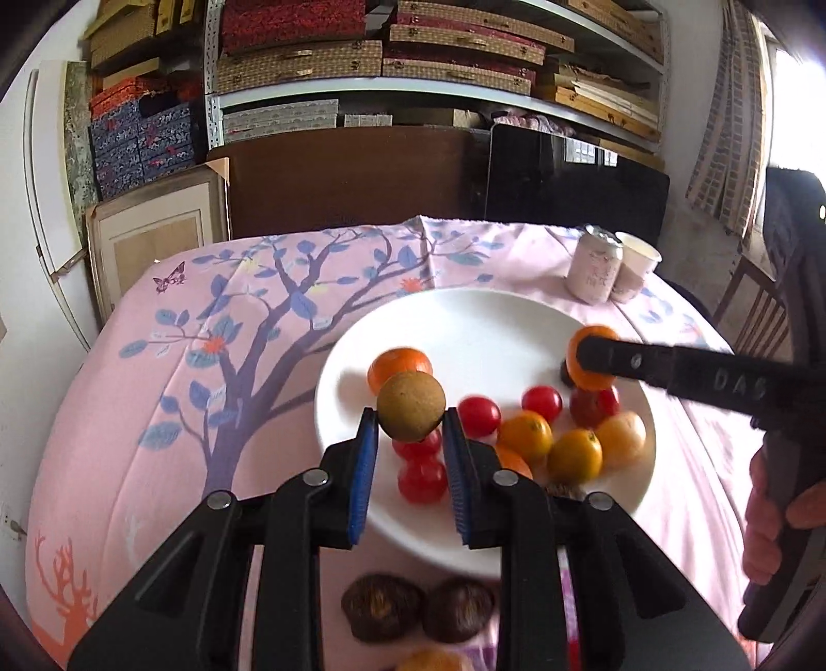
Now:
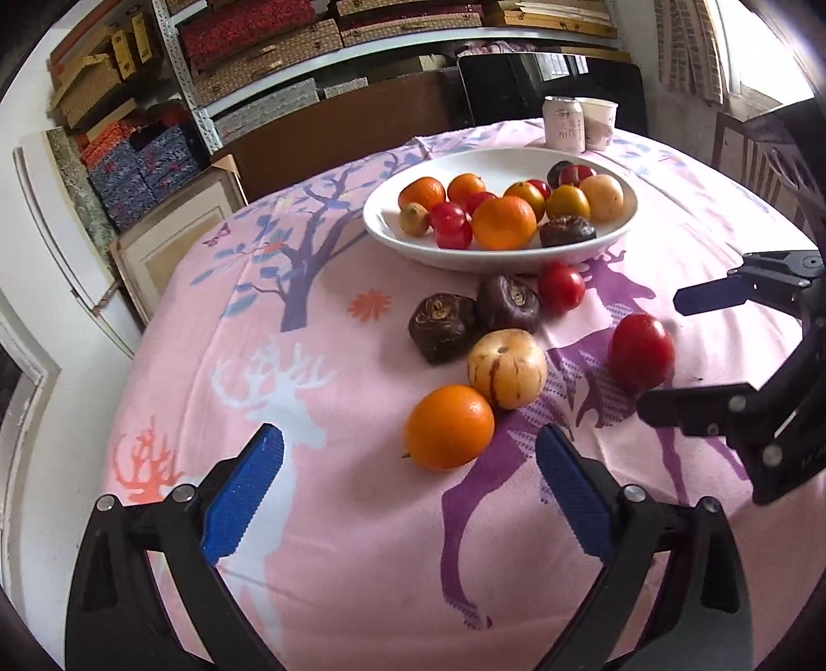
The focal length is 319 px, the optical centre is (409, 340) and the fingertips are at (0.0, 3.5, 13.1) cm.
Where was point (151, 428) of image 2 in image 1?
[69, 551]
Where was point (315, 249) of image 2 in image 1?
[256, 384]
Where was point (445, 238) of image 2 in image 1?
[411, 492]
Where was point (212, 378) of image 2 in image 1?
[126, 538]
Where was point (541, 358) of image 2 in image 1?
out of view
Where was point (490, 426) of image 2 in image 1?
out of view
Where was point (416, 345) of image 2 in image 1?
[347, 619]
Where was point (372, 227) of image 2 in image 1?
[320, 415]
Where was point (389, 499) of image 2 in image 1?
out of view
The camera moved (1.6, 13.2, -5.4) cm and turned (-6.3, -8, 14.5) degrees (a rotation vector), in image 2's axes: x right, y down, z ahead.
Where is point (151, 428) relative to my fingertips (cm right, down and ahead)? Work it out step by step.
In image 1: (69, 551)
Lens distortion: too large to triangulate
Depth ≈ 18.8 cm
Right of the camera ≈ -20.9 cm
Down from the camera ≈ 7.1 cm
From the fingertips = (right, down, depth) - fingertips = (-20.9, 7.1, 18.8) - (0.0, 3.5, 13.1) = (-20.9, 3.6, 5.7) cm
Would the fingertips close on that exact spot? no
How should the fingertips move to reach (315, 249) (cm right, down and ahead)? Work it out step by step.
In image 1: (256, 384)
Lens distortion: too large to triangulate
Depth ≈ 31.5 cm
Right of the camera ≈ -9.9 cm
Down from the camera ≈ -9.6 cm
From the fingertips = (right, down, depth) - fingertips = (-9.9, -9.6, 31.5) - (0.0, 3.5, 13.1) = (-9.9, -13.1, 18.4) cm
Would the fingertips close on that exact spot? no
